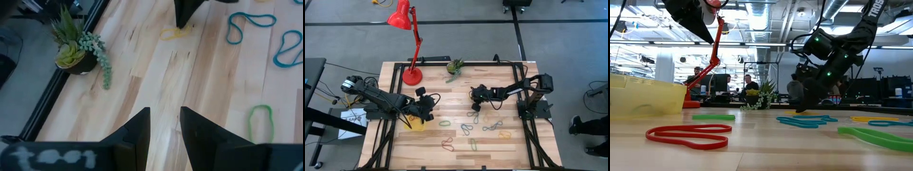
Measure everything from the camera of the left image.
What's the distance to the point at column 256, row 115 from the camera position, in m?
~0.238 metres
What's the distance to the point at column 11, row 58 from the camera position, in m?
~2.197 metres
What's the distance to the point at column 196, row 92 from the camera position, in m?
~0.285 metres
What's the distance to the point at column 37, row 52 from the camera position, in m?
~2.079 metres
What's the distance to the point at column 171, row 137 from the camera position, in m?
~0.269 metres
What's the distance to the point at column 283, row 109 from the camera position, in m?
~0.230 metres
